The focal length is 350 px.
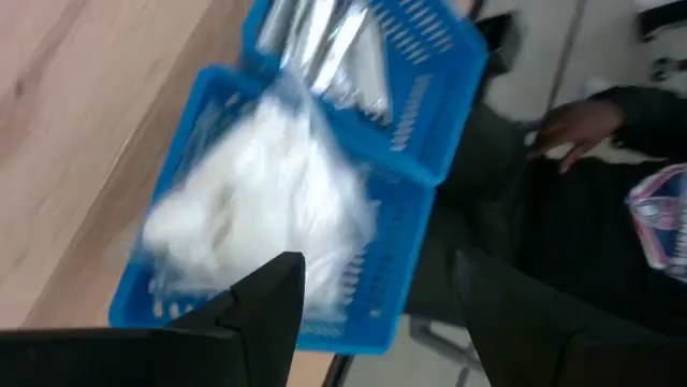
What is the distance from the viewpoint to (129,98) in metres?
0.169

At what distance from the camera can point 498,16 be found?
29.1 centimetres

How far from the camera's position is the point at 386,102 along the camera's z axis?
24.7 cm

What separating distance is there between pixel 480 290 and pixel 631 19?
277.2 centimetres

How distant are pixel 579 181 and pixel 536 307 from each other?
2.091 ft

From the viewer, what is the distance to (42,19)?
0.148 metres

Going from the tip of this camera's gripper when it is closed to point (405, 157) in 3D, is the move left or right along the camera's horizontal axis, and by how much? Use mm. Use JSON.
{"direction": "right", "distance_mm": 25}

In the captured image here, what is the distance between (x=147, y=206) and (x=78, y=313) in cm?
5.7

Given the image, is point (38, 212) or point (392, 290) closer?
point (38, 212)

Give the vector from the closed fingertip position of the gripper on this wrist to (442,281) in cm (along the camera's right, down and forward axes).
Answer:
(16.5, 13.3, 52.0)

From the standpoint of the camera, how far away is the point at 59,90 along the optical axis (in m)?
0.153

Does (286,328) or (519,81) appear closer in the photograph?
(286,328)

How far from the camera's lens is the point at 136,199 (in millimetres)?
173

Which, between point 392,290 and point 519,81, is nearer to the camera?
point 392,290

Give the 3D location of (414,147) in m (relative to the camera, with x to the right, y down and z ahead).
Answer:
(0.049, -0.036, 0.252)

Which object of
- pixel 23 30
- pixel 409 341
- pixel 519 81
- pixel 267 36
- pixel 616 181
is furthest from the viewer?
pixel 519 81

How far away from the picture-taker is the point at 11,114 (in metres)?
0.144

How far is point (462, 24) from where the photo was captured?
23.8cm

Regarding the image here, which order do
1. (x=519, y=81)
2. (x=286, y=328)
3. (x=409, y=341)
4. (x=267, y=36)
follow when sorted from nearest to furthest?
(x=286, y=328)
(x=267, y=36)
(x=409, y=341)
(x=519, y=81)

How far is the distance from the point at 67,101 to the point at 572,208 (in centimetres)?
66.3

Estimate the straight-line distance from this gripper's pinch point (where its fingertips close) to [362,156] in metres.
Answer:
0.103

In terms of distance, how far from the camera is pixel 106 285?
6.58 inches

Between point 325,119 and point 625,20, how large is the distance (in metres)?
2.660

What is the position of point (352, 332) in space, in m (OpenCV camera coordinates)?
(0.004, 0.086, 0.221)

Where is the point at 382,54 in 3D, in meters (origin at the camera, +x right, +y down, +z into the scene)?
(0.027, -0.107, 0.260)

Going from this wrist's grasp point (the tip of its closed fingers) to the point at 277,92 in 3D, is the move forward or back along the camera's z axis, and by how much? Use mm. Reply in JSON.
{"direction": "forward", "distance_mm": 54}

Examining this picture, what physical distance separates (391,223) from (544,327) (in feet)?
0.564
